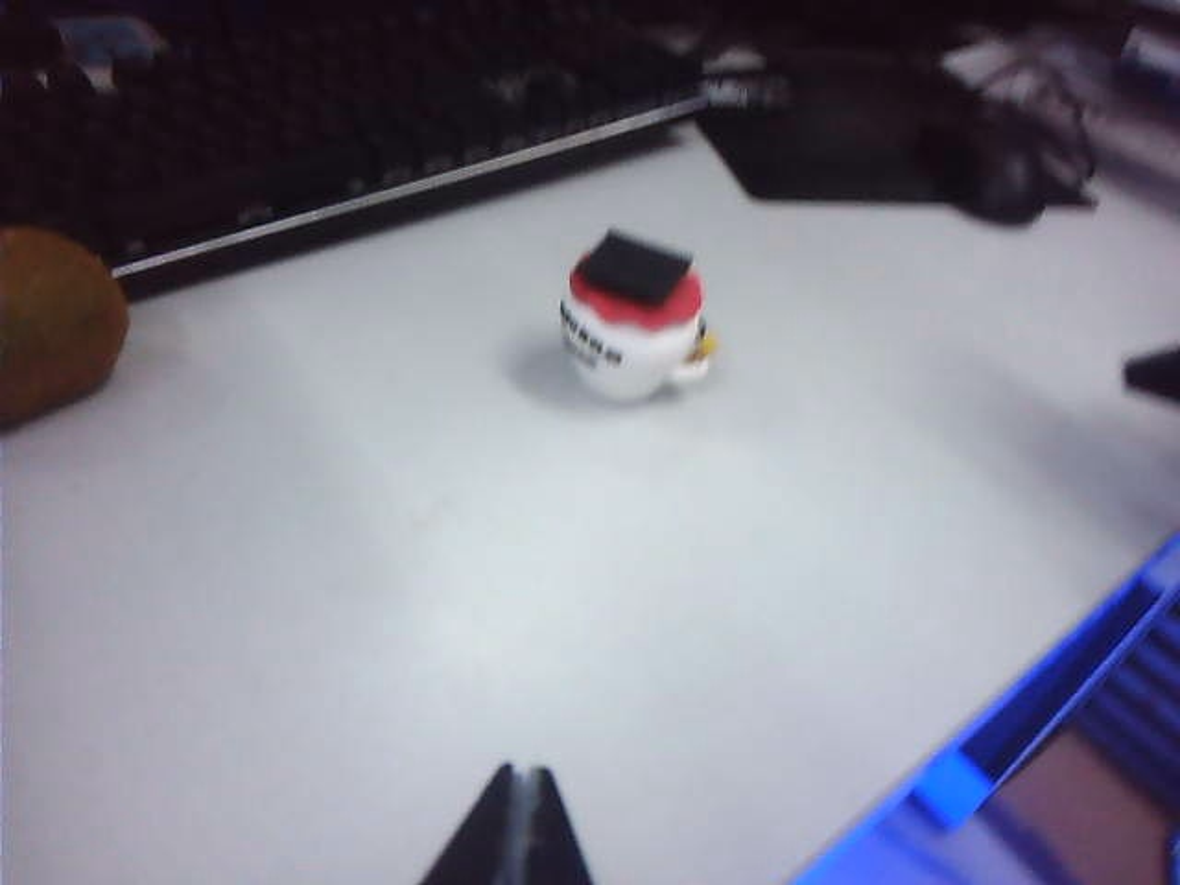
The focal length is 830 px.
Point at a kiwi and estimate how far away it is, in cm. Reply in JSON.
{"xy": [56, 325], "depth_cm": 26.9}
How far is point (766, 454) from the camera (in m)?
0.32
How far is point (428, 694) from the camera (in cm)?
22.8
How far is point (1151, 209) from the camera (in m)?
0.57
